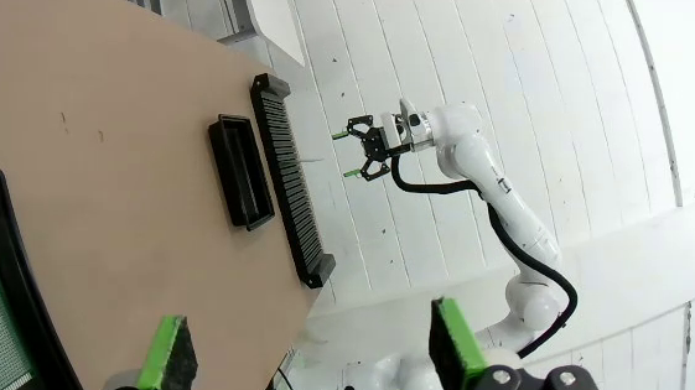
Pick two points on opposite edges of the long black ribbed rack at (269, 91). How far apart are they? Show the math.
True size: about 47.7 cm
Opposite edges: (265, 74), (320, 287)
Size in pixels = sqrt((320 - 265)^2 + (287 - 74)^2) = 220 px
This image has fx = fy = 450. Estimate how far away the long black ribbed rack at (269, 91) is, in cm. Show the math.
Distance from the camera = focal length * true size / size in pixels = 450 * 47.7 / 220 = 97.6 cm
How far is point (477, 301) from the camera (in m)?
2.010
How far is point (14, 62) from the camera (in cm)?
31.2
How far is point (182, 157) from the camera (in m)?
0.584
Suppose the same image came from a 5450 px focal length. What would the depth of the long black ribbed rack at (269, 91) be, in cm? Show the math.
Distance from the camera = focal length * true size / size in pixels = 5450 * 47.7 / 220 = 1181.7 cm
